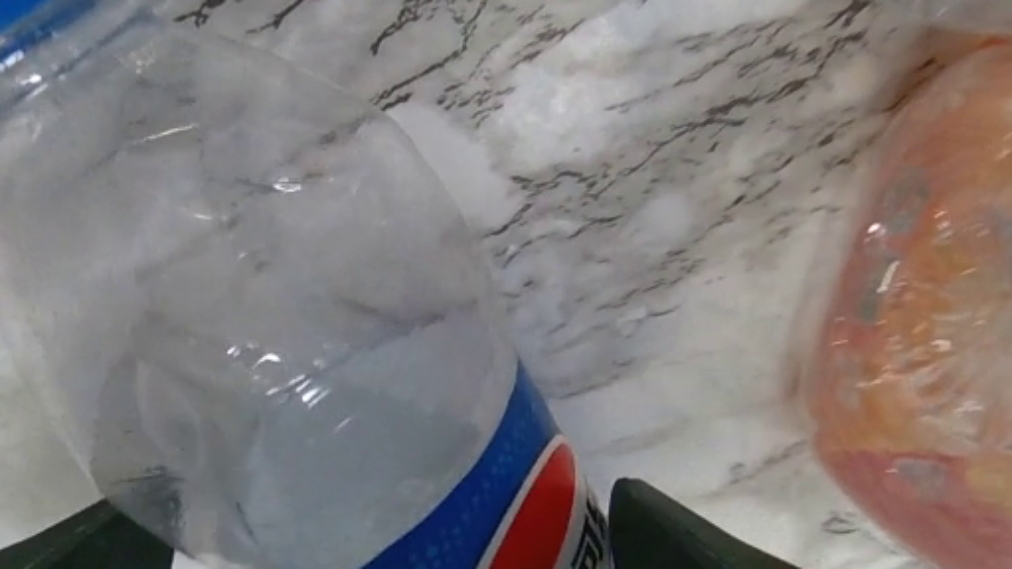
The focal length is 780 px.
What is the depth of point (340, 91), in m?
0.125
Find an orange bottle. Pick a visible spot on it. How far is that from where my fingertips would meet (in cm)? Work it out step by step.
Where the fingertips would meet: at (392, 495), depth ~ 14.9 cm
Orange bottle: at (927, 382), depth ~ 14.5 cm
Ahead = object depth - fingertip depth = 14.5 - 14.9 = -0.4 cm
Right of the fingertips ~ 10.1 cm
Down from the fingertips ~ -2.2 cm
Distance = sqrt(ahead**2 + right**2 + down**2) = sqrt((-0.4)**2 + 10.1**2 + (-2.2)**2) = 10.3 cm
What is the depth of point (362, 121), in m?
0.124
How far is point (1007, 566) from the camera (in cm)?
13.3
